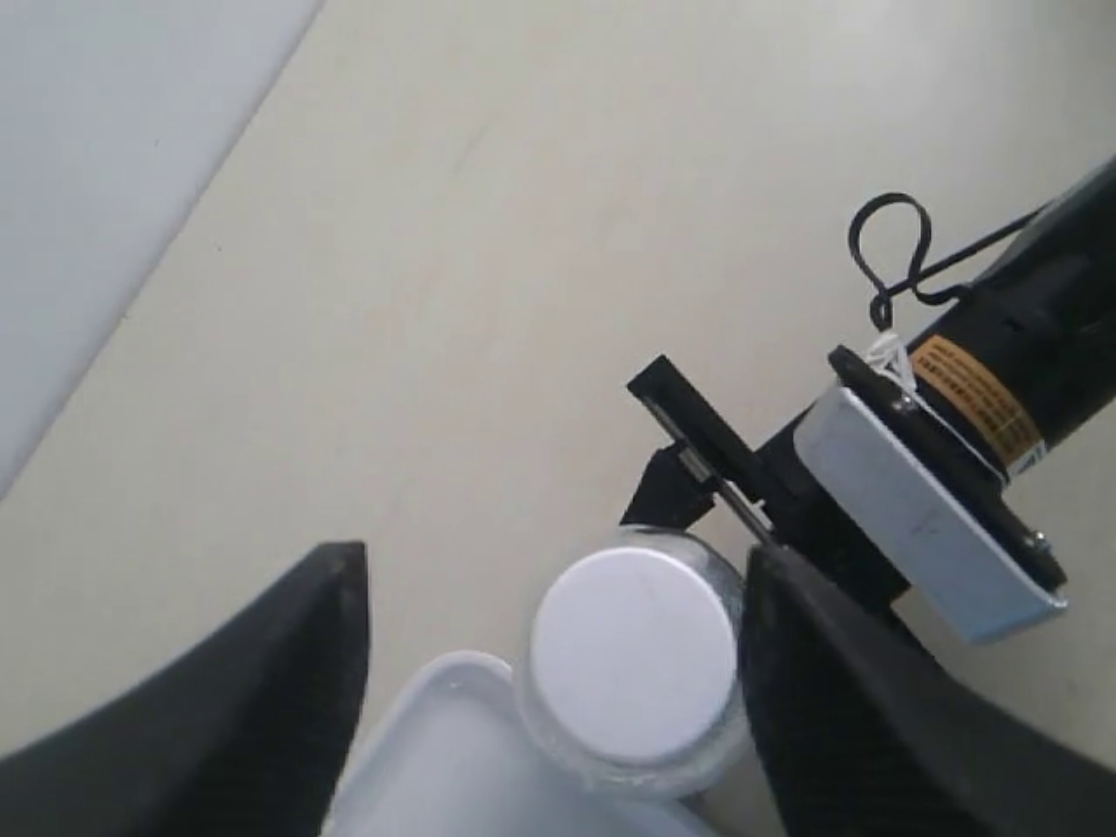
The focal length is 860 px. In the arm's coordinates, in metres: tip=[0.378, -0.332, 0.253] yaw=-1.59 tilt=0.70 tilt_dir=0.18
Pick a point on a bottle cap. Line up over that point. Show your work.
Bottle cap: pixel (632, 651)
Where the gripper would land: (602, 625)
Error right in the picture ~ 0.005 m
Error up in the picture ~ -0.005 m
Picture right, in the arm's axes = (cos(yaw), sin(yaw)) = (cos(-1.59), sin(-1.59)) = (-0.019, -1.000)
Picture up, in the arm's axes = (-sin(yaw), cos(yaw)) = (1.000, -0.019)
Move = error right * picture right + error up * picture up = 0.005 * (-0.019, -1.000) + (-0.005) * (1.000, -0.019) = (-0.005, -0.005) m
Target = tip + move = (0.378, -0.332) + (-0.005, -0.005) = (0.373, -0.337) m
Distance to move = sqrt((-0.005)**2 + (-0.005)**2) = 0.007 m
Lined up to begin with (within 0.02 m)? 0.007 < 0.02, so yes
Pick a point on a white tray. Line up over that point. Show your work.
White tray: pixel (438, 759)
Where the gripper would land: (602, 625)
Error right in the picture ~ -0.095 m
Error up in the picture ~ -0.045 m
Picture right, in the arm's axes = (cos(yaw), sin(yaw)) = (cos(-1.59), sin(-1.59)) = (-0.019, -1.000)
Picture up, in the arm's axes = (-sin(yaw), cos(yaw)) = (1.000, -0.019)
Move = error right * picture right + error up * picture up = -0.095 * (-0.019, -1.000) + (-0.045) * (1.000, -0.019) = (-0.043, 0.096) m
Target = tip + move = (0.378, -0.332) + (-0.043, 0.096) = (0.335, -0.236) m
Distance to move = sqrt((-0.043)**2 + 0.096**2) = 0.105 m
Lined up to begin with (within 0.02 m)? 0.105 >= 0.02, so no
